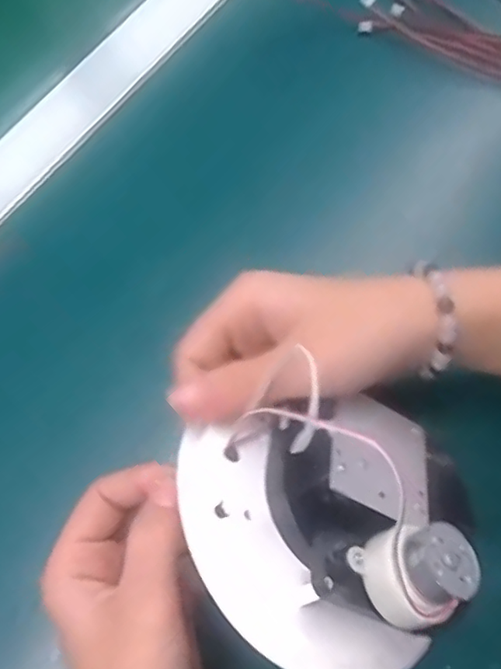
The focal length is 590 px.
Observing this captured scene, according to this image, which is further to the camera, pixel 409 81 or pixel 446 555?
pixel 409 81

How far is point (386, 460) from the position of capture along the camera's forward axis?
0.701ft

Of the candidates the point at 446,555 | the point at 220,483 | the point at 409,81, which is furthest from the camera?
the point at 409,81

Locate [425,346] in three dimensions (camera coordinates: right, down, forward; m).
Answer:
(0.067, 0.006, 0.226)

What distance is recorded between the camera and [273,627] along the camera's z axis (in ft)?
0.610

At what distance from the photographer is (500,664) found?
240 mm

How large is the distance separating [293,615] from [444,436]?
0.447 feet

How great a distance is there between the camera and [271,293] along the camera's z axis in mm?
225

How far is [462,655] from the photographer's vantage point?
243mm

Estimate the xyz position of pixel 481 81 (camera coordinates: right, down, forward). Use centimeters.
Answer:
(14.0, -14.9, 36.8)

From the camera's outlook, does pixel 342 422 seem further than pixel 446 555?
Yes

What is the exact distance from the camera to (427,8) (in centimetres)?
38.1

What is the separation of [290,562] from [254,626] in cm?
2.5

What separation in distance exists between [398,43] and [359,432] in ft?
0.882

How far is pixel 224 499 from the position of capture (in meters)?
0.201

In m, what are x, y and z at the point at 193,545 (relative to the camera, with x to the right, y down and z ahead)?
(-0.018, 0.070, 0.189)

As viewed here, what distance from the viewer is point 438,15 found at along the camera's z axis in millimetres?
379

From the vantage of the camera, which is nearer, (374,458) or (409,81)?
(374,458)

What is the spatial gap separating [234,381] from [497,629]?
6.45 inches

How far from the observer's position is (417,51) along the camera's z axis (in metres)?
0.374

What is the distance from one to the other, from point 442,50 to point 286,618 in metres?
0.337

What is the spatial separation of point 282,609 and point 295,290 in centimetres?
11.3

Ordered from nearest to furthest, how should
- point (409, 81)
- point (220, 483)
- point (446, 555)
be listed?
point (446, 555)
point (220, 483)
point (409, 81)
